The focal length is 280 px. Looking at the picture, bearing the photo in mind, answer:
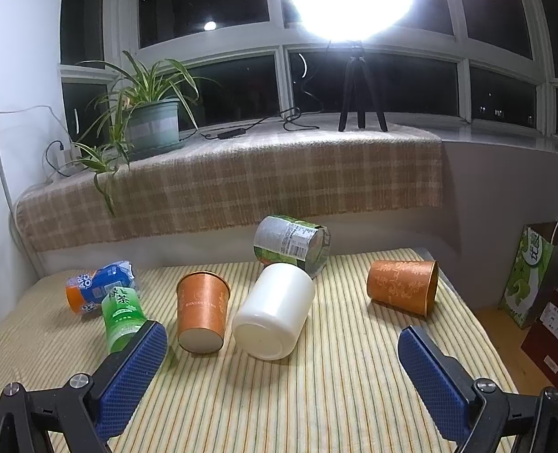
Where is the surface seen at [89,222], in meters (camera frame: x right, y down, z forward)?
(-0.383, -0.012, 0.472)

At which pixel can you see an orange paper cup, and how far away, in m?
[202, 312], 0.292 m

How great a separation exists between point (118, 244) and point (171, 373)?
330 mm

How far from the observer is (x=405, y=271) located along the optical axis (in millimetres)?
312

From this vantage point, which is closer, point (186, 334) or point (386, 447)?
point (386, 447)

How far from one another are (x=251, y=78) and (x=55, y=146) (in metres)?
0.82

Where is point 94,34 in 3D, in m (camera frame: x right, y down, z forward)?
(-0.820, -0.877, 0.823)

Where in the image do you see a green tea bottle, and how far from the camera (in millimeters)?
(121, 319), 270 millimeters

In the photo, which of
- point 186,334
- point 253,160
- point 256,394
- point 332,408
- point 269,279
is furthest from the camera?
point 253,160

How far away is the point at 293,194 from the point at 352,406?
334 mm

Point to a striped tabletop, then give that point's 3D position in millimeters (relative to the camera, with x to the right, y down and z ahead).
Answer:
(301, 425), at (21, 182, 208)

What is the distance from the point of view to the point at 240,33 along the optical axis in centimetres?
95.8

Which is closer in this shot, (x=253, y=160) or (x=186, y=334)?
(x=186, y=334)

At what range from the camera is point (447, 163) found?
44.0 centimetres

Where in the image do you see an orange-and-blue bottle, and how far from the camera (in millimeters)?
[96, 285], 360 millimeters

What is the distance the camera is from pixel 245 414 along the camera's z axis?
0.22 metres

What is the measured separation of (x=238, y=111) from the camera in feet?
3.76

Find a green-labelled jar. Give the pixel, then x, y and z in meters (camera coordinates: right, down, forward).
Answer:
(292, 241), at (0.019, 0.022, 0.399)

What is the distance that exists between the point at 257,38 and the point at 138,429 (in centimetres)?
125.4

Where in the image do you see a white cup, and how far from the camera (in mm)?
(276, 312), 269 mm

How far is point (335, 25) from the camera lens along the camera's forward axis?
17.23 inches

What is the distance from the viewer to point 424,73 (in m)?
1.06

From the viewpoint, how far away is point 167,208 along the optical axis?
0.47 meters
